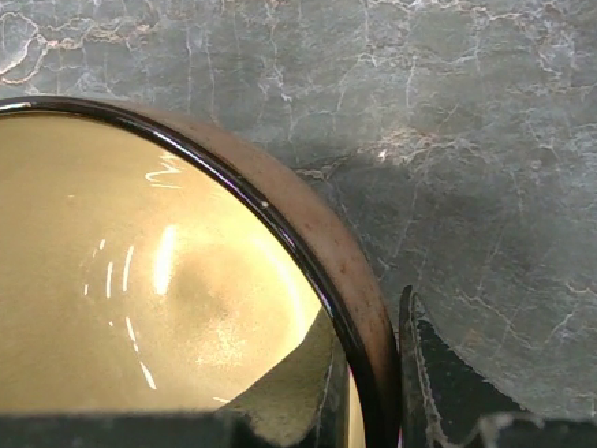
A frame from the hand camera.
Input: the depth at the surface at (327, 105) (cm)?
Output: 18.4 centimeters
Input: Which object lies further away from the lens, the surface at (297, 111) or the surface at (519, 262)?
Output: the surface at (297, 111)
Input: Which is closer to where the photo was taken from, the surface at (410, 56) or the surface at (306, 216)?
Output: the surface at (306, 216)
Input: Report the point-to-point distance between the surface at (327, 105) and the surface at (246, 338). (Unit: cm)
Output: 7.4 centimeters
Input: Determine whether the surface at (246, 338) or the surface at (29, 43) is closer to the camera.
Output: the surface at (246, 338)
